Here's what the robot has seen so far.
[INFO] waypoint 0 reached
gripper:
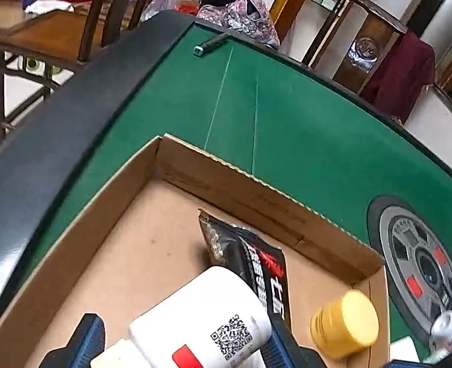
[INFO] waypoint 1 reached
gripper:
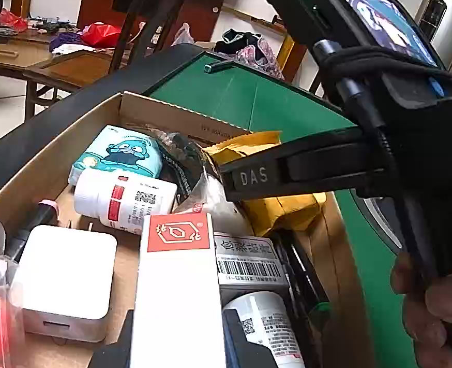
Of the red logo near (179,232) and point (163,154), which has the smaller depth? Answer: the red logo near (179,232)
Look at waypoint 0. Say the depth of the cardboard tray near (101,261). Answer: 0.169 m
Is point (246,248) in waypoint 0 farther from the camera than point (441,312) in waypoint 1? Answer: yes
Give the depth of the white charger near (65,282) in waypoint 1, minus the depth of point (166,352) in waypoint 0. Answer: 0.037 m
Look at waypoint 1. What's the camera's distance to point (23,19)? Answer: 1.904 m
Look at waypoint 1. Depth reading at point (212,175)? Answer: 0.196 m
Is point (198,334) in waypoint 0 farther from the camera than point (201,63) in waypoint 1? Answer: no
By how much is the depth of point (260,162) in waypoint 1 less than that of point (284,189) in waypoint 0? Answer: 0.170 m
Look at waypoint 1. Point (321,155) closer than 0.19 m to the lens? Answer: yes
